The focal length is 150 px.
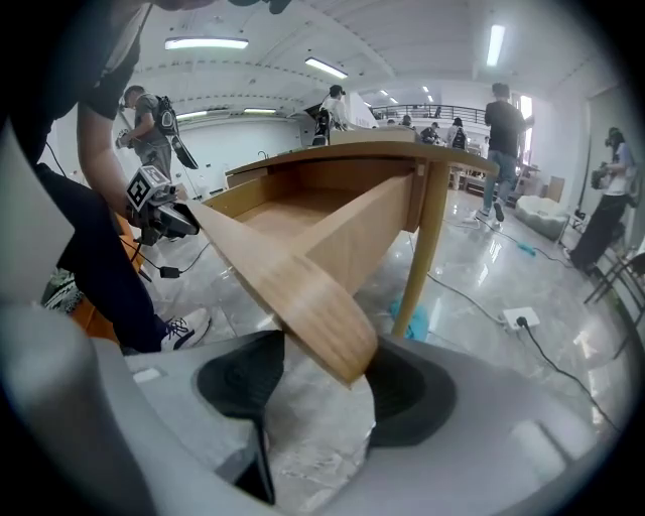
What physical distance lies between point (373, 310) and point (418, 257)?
297mm

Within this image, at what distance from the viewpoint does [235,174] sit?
0.47m

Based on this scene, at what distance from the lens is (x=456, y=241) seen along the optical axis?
81.7cm

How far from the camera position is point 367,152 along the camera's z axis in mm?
165

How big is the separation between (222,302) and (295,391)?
44.7 centimetres

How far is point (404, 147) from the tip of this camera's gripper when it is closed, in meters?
0.21

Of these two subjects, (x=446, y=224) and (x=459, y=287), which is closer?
(x=459, y=287)

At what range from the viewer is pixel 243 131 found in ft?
14.10

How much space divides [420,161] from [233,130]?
6.80 meters

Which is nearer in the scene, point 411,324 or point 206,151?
point 411,324

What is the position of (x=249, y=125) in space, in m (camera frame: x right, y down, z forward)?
(-2.764, -4.933, 4.315)

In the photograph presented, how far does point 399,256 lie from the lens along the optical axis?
2.377 ft

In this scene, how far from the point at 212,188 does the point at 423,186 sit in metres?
6.38

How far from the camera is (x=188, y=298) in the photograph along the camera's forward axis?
1.867 feet

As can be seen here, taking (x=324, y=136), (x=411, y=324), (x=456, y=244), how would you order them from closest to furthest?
(x=411, y=324), (x=456, y=244), (x=324, y=136)

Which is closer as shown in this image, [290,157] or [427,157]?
[427,157]

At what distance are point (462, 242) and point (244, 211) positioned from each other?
3.964 feet

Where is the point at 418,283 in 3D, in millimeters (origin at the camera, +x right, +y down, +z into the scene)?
(186, 53, 265)

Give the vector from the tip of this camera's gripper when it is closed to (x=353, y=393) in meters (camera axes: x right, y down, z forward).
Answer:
(0.082, 0.287, 0.192)

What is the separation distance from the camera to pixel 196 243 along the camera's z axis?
1.09m

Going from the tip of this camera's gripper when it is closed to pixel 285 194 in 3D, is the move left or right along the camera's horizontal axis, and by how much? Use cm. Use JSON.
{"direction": "left", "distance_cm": 10.1}

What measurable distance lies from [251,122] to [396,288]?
23.192ft

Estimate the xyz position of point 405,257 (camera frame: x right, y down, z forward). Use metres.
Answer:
(0.416, 0.004, 0.712)

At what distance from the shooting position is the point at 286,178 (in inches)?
15.75

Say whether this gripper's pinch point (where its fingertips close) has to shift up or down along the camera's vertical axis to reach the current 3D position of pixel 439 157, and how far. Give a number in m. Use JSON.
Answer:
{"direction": "up", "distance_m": 0.165}

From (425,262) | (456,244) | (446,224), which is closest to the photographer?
(425,262)

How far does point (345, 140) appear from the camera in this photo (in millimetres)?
273
